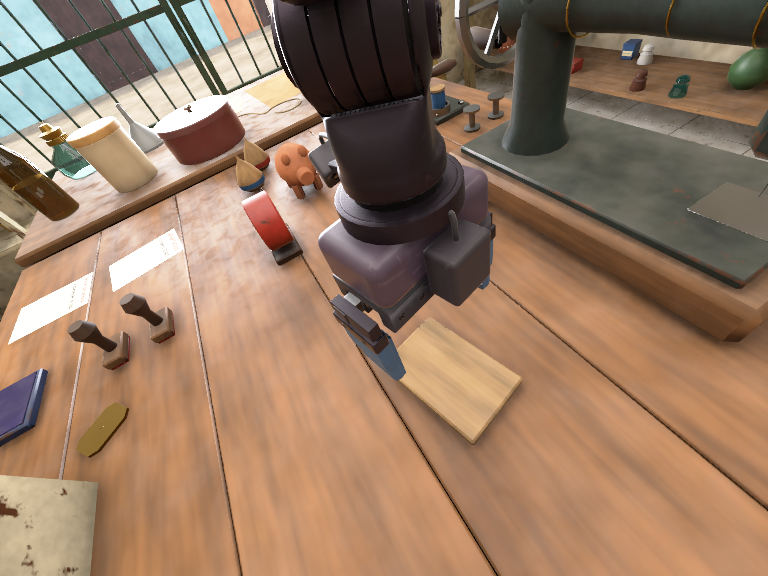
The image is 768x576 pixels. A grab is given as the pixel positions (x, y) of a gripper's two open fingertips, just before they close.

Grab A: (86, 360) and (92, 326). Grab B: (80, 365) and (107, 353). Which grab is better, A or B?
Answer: A

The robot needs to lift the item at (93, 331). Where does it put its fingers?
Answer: [[80, 347], [113, 328]]

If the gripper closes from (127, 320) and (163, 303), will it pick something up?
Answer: Yes

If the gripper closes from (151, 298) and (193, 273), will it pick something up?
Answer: No

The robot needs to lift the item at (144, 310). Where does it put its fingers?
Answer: [[129, 320], [161, 303]]

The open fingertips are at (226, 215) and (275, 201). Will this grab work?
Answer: No

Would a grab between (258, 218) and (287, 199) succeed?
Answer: No

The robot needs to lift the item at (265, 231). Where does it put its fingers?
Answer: [[248, 229], [285, 210]]

